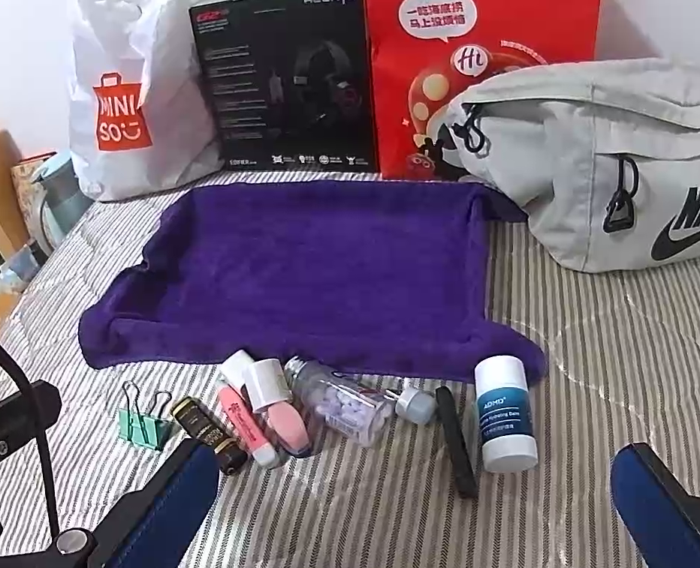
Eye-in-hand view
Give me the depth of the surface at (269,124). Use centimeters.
54.4 centimeters
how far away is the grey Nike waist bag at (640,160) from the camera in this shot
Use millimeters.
316 millimeters
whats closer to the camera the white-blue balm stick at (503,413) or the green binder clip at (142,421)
the white-blue balm stick
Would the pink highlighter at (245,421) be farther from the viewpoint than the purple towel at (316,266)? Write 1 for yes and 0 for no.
0
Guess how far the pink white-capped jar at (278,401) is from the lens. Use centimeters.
30.5 centimeters
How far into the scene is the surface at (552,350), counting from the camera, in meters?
0.341 meters
